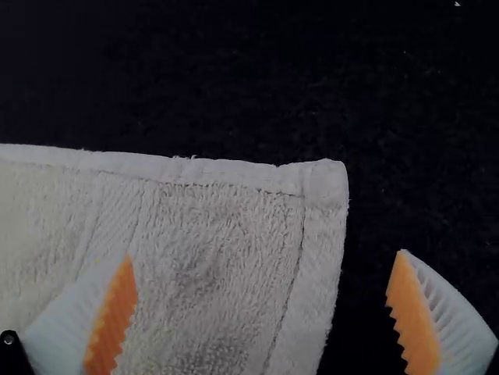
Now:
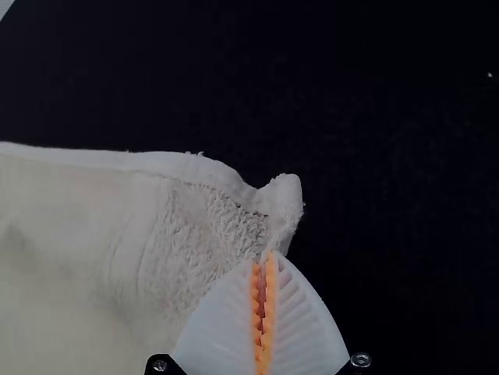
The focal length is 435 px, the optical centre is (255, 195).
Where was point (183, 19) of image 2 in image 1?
out of view
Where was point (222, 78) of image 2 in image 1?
[80, 44]
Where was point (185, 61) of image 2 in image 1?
[46, 31]
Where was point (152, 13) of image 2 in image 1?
out of view
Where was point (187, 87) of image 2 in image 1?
[41, 62]
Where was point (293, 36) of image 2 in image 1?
out of view
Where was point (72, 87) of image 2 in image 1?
out of view
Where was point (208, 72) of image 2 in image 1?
[66, 39]
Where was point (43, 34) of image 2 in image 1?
out of view
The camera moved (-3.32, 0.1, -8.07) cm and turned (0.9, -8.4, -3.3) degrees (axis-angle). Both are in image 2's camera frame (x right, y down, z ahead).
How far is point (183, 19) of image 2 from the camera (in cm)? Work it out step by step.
Match in image 1: out of view, so can't triangulate
Estimated depth ≈ 32.4 cm
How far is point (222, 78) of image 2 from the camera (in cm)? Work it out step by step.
Match in image 1: (80, 44)
Lens distortion: too large to triangulate
Estimated depth ≈ 27.9 cm
